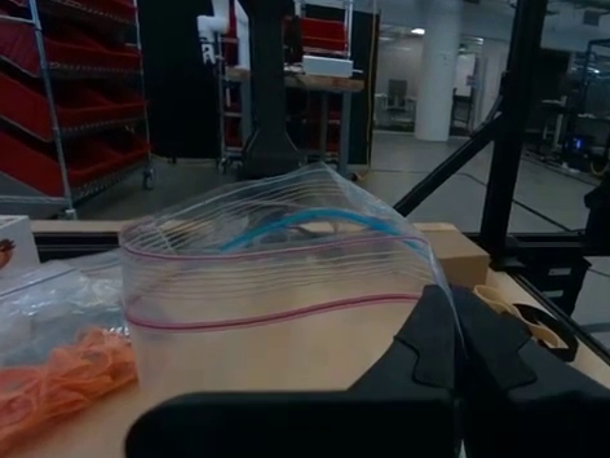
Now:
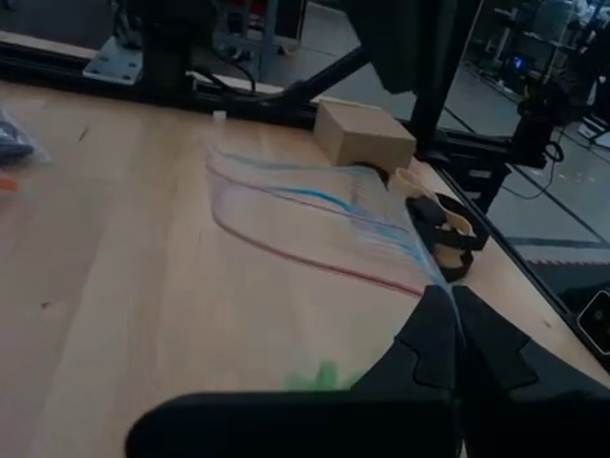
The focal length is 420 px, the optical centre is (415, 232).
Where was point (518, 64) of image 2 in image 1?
[578, 144]
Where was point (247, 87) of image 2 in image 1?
[330, 230]
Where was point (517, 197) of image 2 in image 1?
[607, 278]
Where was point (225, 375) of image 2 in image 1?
out of view
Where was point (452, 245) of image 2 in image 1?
hidden
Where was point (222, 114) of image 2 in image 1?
[313, 259]
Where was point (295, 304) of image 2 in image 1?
hidden
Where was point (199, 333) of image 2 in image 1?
out of view
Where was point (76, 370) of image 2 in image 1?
out of view
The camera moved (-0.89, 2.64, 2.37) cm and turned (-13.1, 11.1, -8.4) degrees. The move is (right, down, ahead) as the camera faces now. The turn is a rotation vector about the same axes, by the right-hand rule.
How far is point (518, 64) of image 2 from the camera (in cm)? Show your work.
Same point in image 1: (578, 144)
Lens distortion: small
With the camera's turn undone = (578, 144) rotated by (13.1, -11.1, 8.4) degrees = (516, 66)
Parallax in x = 516 − 518 = -2 px, too small to triangulate
Estimated depth ≈ 476.9 cm
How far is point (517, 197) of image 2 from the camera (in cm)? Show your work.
Same point in image 1: (607, 278)
Lens distortion: small
With the camera's turn undone = (607, 278) rotated by (13.1, -11.1, 8.4) degrees = (514, 202)
Parallax in y = 202 − 197 = 5 px, too small to triangulate
Estimated depth ≈ 274.8 cm
